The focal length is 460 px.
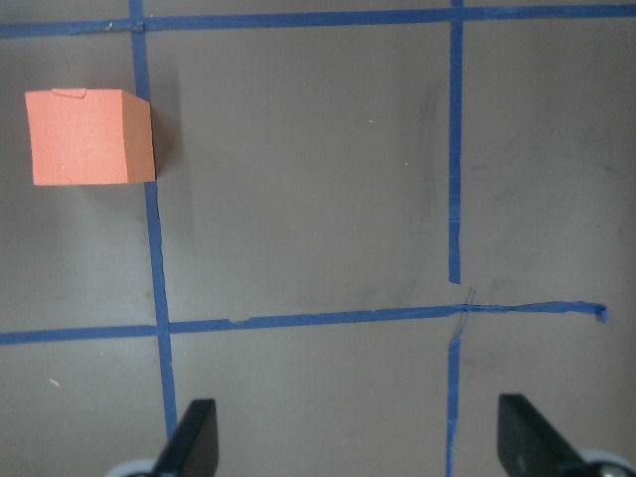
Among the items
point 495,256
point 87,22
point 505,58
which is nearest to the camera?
point 87,22

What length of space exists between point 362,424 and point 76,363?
249 millimetres

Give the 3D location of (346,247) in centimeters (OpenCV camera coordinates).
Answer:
(2.2, 0.6, 38.0)

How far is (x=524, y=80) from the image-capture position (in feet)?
1.202

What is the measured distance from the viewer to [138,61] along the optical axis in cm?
34.7

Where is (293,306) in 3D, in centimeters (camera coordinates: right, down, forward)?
(-2.2, 5.6, 38.6)

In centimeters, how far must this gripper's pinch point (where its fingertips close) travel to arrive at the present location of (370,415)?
26.7

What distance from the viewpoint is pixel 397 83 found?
1.184 ft

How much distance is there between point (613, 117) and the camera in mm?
376

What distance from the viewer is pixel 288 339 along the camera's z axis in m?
0.390

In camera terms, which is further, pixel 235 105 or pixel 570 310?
pixel 570 310

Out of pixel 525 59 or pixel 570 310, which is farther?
pixel 570 310

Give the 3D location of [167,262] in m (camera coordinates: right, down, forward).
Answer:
(-0.123, 0.018, 0.373)

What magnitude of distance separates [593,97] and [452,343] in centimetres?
23.3

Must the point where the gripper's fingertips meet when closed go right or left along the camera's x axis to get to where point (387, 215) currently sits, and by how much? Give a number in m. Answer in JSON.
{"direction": "right", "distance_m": 0.043}

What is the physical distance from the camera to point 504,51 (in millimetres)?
362

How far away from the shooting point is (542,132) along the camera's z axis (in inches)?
14.73

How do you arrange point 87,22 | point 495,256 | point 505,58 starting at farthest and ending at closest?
point 495,256 > point 505,58 > point 87,22

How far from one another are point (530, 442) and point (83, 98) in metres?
0.302

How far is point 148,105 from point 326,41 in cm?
14.4

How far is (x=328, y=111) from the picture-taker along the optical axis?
361mm

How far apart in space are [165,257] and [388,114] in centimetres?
21.2

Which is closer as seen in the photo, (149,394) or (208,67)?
(208,67)

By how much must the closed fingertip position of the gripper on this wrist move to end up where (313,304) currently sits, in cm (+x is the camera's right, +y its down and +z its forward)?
(-1.7, -0.4, 22.6)

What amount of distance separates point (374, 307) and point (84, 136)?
25.1 centimetres

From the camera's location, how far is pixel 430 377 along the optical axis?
1.326 feet

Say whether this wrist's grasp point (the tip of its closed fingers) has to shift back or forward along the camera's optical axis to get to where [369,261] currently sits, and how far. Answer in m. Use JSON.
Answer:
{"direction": "forward", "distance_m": 0.223}
